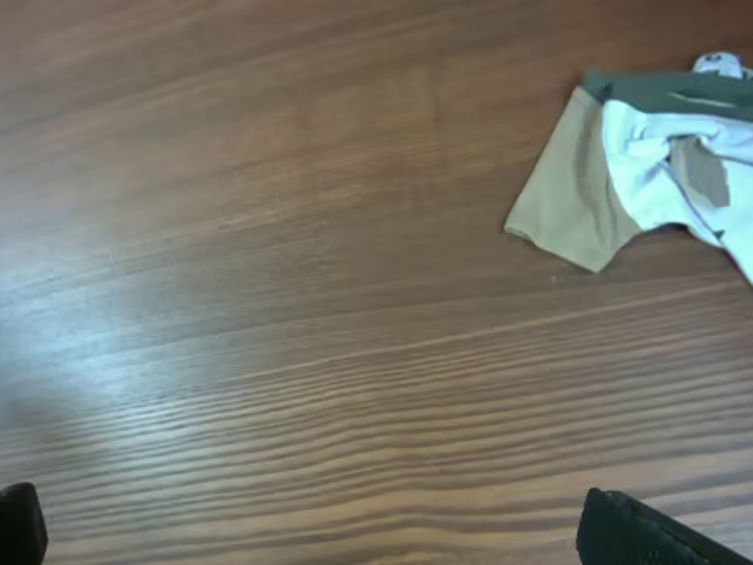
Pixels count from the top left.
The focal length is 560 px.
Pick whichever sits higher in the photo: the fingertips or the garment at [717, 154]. the garment at [717, 154]
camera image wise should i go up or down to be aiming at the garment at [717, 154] up
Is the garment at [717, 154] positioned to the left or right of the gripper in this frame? right
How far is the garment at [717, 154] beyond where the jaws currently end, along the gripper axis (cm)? 31.3
